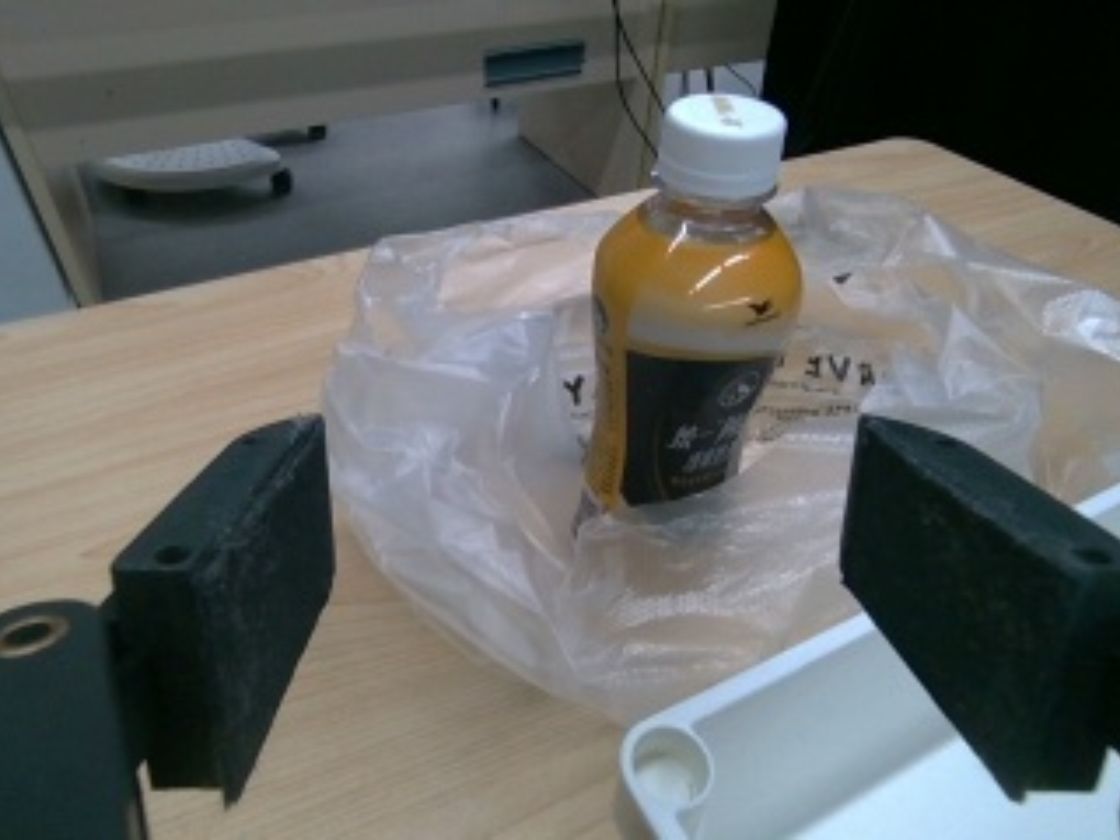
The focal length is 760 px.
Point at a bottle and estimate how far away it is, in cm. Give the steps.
Location: (694, 302)
Edge pixels: (594, 305), (797, 320)
Size in the image = sqrt((797 - 594)^2 + (320 - 305)^2) = 204 px
Real size ≈ 5.4 cm
Depth = focal length * real size / size in the image = 760 * 5.4 / 204 = 20.1 cm
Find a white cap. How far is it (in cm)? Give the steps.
Location: (722, 131)
Edge pixels: (664, 137), (778, 156)
Size in the image = sqrt((778 - 664)^2 + (156 - 137)^2) = 116 px
Real size ≈ 2.7 cm
Depth = focal length * real size / size in the image = 760 * 2.7 / 116 = 17.7 cm
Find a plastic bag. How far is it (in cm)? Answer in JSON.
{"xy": [957, 341], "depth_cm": 32.1}
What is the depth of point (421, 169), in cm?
193.1
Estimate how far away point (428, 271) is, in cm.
30.4
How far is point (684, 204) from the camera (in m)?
0.188
